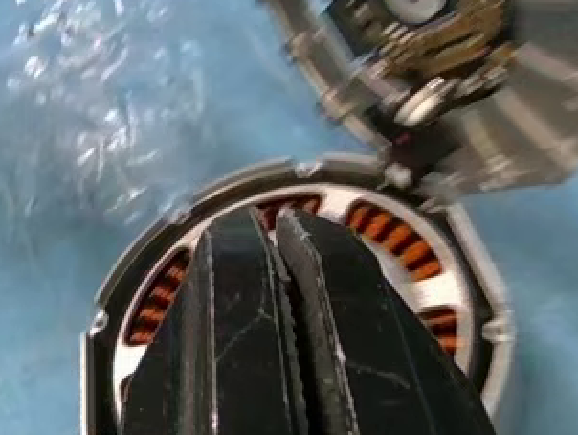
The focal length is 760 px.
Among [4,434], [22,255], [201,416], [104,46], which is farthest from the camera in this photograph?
[104,46]

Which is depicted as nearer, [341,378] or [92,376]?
[341,378]

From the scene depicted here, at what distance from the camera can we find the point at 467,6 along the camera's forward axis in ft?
0.398

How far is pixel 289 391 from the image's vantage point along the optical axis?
0.219ft

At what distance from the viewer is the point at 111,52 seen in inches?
12.30

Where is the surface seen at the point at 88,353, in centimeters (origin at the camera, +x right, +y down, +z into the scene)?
(-4.0, 2.7, 14.9)

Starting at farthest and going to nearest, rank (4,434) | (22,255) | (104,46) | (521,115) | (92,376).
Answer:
(104,46) → (22,255) → (4,434) → (92,376) → (521,115)

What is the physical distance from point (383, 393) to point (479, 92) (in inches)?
2.98

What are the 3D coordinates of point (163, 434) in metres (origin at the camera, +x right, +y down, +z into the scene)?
(-0.011, 0.018, 0.064)

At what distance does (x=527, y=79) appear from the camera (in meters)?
0.120

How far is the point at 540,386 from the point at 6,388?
14.0cm

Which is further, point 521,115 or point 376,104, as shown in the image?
point 376,104

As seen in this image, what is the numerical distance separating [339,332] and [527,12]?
0.065 m

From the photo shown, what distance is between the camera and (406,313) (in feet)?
0.253

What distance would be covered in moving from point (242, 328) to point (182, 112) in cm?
20.7

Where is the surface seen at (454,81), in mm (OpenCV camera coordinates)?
(28, -23, 132)

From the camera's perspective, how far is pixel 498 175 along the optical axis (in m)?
0.134

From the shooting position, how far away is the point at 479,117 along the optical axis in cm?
13.2

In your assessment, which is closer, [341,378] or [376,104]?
[341,378]

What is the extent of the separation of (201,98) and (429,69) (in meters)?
0.148

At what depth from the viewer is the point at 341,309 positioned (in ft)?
0.243

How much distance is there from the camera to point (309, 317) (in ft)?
0.250
